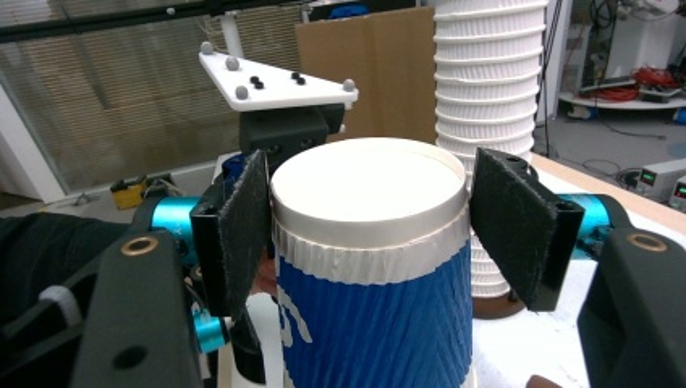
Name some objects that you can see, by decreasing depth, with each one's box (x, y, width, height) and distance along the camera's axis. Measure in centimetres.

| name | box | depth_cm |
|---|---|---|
| grey electronic device | [579, 76, 57, 18] | 239.1 |
| red cable | [589, 87, 50, 15] | 238.2 |
| red cable | [631, 68, 49, 21] | 229.9 |
| window blind | [0, 0, 299, 194] | 225.6 |
| grey electronic device | [639, 87, 44, 16] | 220.8 |
| yellow tool | [110, 176, 37, 34] | 209.0 |
| cardboard box | [296, 6, 139, 138] | 183.1 |
| grey electronic device | [636, 158, 50, 44] | 144.7 |
| white cup stack | [434, 0, 113, 297] | 24.7 |
| white triangular marker plate | [199, 52, 159, 60] | 16.3 |

